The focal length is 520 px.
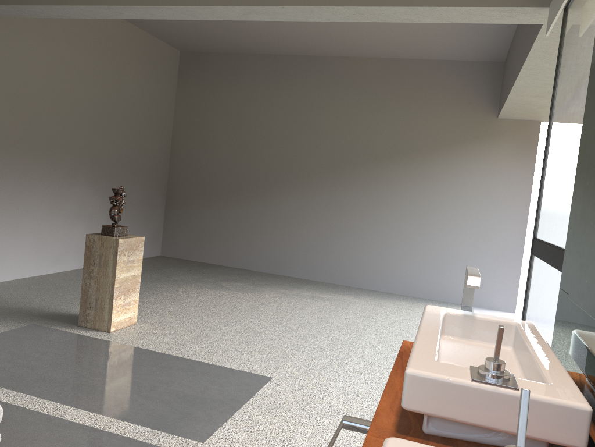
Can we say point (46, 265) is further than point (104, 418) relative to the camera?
Yes

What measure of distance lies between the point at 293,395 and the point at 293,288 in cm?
325

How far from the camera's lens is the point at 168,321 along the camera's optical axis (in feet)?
14.0

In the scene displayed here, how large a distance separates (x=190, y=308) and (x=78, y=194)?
2159mm

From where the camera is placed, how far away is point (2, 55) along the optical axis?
4674 millimetres

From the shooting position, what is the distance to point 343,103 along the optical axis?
680 cm

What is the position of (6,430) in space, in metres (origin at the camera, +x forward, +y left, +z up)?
(2.28, 1.29, -0.94)

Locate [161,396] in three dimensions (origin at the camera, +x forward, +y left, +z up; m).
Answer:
(2.81, 0.74, -0.97)

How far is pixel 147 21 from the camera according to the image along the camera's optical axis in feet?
20.3

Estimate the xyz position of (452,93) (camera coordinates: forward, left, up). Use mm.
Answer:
(6397, -1930, 1548)

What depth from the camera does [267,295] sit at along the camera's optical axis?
18.6ft

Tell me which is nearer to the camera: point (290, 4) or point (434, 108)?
point (290, 4)

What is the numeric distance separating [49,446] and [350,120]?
541 cm

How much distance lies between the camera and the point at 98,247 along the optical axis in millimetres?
3803

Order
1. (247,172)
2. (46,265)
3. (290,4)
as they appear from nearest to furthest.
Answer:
(290,4) < (46,265) < (247,172)

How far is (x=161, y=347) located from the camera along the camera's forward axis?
142 inches

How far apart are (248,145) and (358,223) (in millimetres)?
1883

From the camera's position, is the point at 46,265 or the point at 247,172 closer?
the point at 46,265

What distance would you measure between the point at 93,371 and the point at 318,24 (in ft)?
13.7

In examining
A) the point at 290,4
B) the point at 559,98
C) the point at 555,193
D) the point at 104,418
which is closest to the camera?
the point at 104,418

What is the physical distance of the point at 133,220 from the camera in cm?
690

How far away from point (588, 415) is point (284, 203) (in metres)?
6.18

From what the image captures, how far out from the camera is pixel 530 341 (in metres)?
1.42
